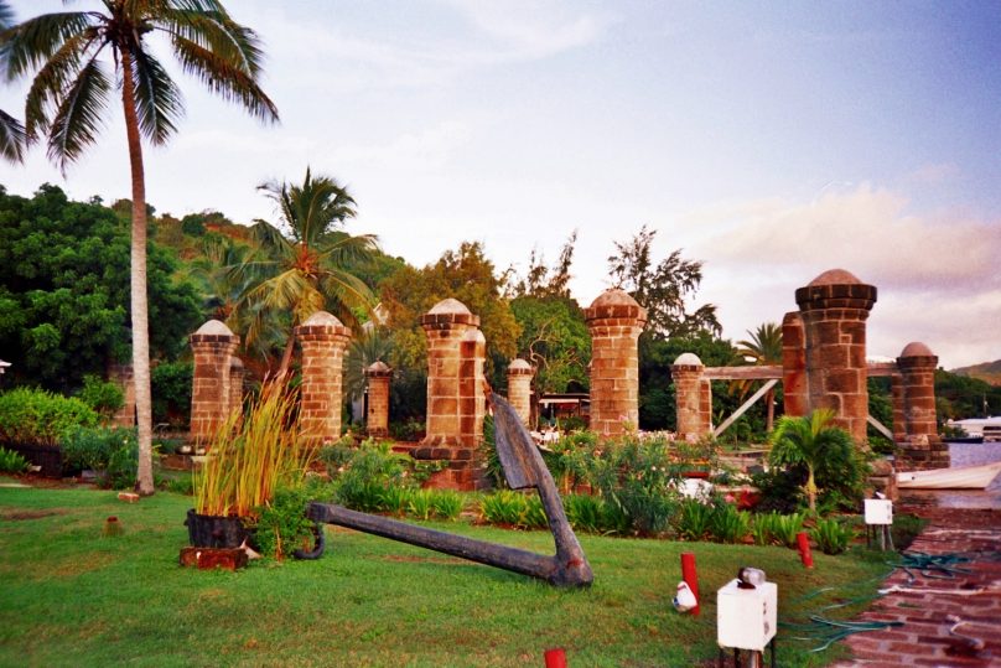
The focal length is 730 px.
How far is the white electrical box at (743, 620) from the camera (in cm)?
332.0
